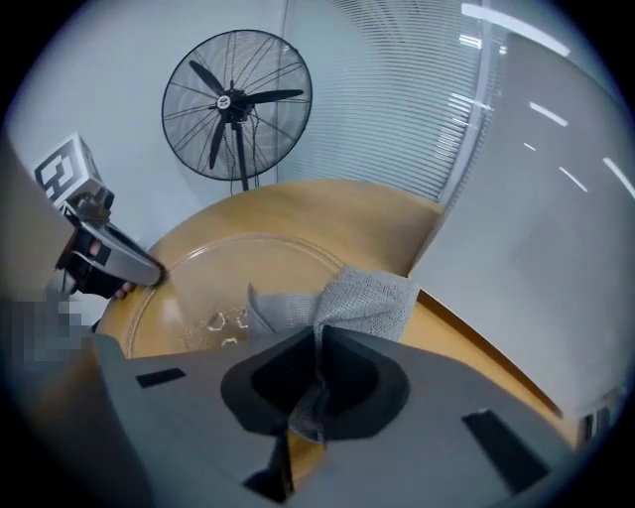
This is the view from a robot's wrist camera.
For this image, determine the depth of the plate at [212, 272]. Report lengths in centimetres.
15.6
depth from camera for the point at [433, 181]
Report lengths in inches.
19.9
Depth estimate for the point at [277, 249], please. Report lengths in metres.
0.194
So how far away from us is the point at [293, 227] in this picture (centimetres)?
24.5
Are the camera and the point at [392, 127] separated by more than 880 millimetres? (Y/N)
N.
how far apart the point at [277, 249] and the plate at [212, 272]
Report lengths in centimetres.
8.5
